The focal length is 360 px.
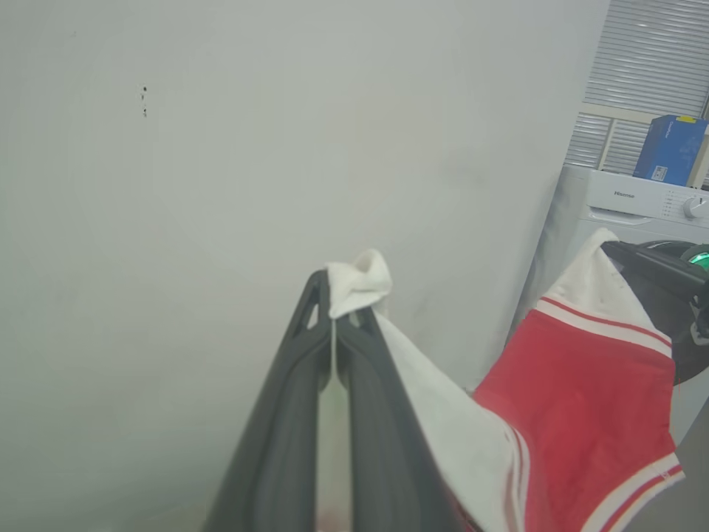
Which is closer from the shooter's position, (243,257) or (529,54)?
(243,257)

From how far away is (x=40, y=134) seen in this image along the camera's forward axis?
1.235 ft

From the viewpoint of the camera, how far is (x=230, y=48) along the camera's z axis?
45.4 cm

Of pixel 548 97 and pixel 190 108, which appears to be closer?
pixel 190 108

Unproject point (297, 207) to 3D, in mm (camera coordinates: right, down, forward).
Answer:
(-96, -96, 588)

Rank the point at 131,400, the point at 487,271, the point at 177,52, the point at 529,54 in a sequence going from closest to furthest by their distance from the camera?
1. the point at 177,52
2. the point at 131,400
3. the point at 529,54
4. the point at 487,271

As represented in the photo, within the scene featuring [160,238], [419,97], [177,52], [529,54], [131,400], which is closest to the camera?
[177,52]

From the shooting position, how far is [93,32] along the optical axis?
371 mm

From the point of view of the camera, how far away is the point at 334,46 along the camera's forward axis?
0.526 meters

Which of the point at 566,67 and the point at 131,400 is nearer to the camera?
the point at 131,400

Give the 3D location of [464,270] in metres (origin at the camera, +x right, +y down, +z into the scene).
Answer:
(0.266, 0.010, 0.896)

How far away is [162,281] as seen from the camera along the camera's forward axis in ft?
1.660

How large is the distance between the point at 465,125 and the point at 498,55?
144mm

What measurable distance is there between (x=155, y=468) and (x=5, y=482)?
0.661ft

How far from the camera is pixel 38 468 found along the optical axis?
49.0cm

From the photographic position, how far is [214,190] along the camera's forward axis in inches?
19.90

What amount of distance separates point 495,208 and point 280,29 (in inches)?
24.66

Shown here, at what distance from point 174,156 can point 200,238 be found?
0.118 meters

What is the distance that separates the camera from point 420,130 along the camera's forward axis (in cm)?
67.6

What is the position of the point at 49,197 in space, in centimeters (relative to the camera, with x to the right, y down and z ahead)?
(-35.8, -8.0, 40.1)

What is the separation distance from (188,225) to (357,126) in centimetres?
31.3

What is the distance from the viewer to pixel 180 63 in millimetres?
429

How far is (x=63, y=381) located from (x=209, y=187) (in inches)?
13.04
